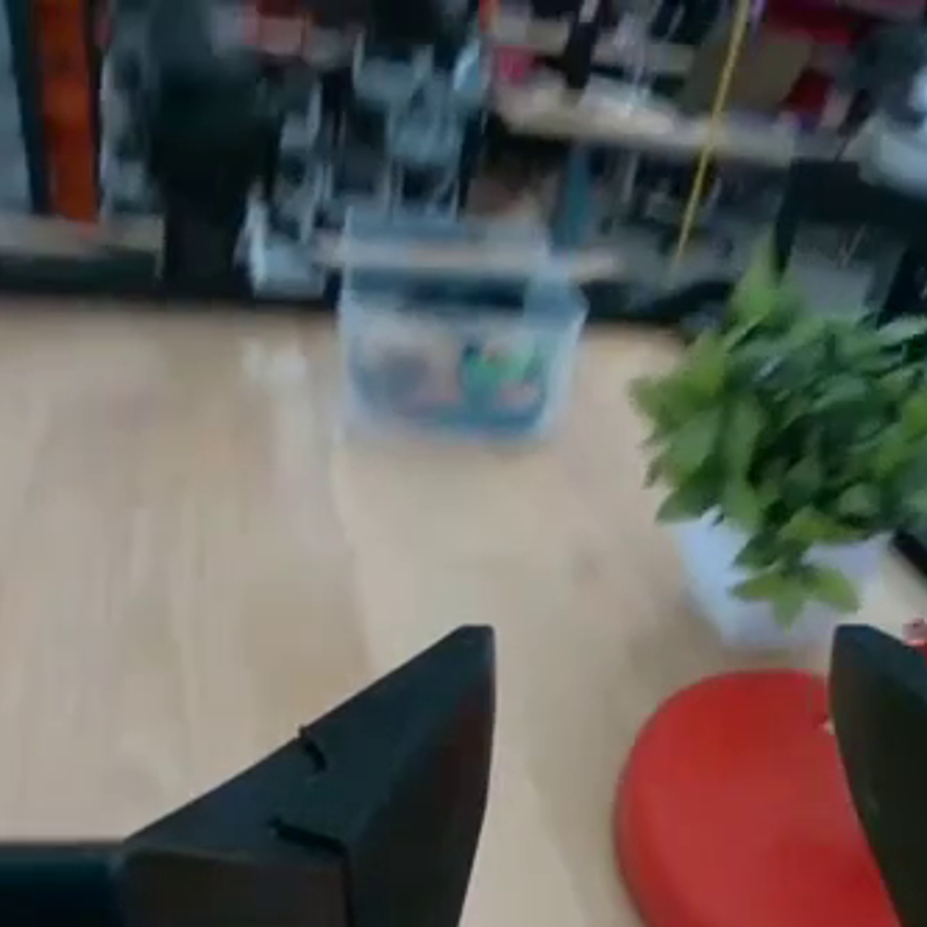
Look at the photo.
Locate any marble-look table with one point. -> I don't see the marble-look table anywhere in the frame.
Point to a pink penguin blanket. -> I can't see the pink penguin blanket here.
